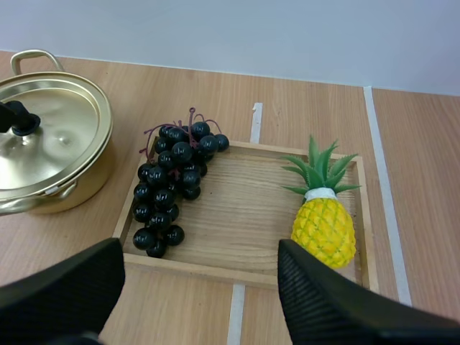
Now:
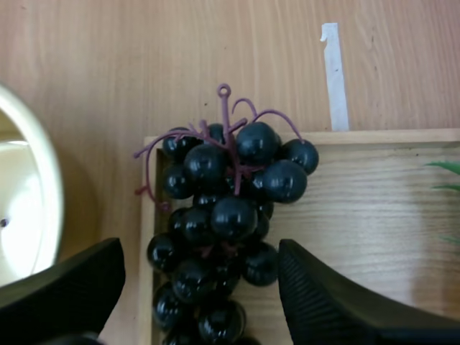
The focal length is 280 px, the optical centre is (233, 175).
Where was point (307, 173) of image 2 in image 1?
[221, 148]
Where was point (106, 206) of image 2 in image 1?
[119, 165]
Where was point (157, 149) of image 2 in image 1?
[155, 136]
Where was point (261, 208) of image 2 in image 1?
[197, 158]
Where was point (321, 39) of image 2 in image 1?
[253, 109]
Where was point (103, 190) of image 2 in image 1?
[120, 157]
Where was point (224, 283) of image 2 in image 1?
[171, 186]
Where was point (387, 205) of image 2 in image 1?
[267, 183]
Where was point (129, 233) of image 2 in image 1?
[127, 180]
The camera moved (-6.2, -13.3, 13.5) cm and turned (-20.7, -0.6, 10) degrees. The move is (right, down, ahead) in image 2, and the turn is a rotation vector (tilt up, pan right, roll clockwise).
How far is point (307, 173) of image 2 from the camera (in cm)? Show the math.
Same point in image 1: (221, 148)
Lens distortion: small
With the camera's turn undone = (221, 148) rotated by (20.7, 0.6, -10) degrees = (208, 40)
Shift in y = 40 − 173 = -133 px
Pixels from centre = 40 − 175 = -135 px
Depth = (focal length × move down − pixels from centre × move ahead) / shift = (280 × (-13.3) − (-135) × 13.5) / (-133) = (-3724 − (-1822.5)) / (-133) = -1901.5 / (-133) = 14.3 cm
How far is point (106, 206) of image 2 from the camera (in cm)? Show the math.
Same point in image 1: (119, 165)
Lens distortion: small
With the camera's turn undone = (119, 165) rotated by (20.7, 0.6, -10) degrees = (105, 81)
Shift in y = 81 − 206 = -125 px
Pixels from centre = 81 − 175 = -94 px
Depth = (focal length × move down − pixels from centre × move ahead) / shift = (280 × (-13.3) − (-94) × 13.5) / (-125) = (-3724 − (-1269)) / (-125) = -2455 / (-125) = 19.6 cm
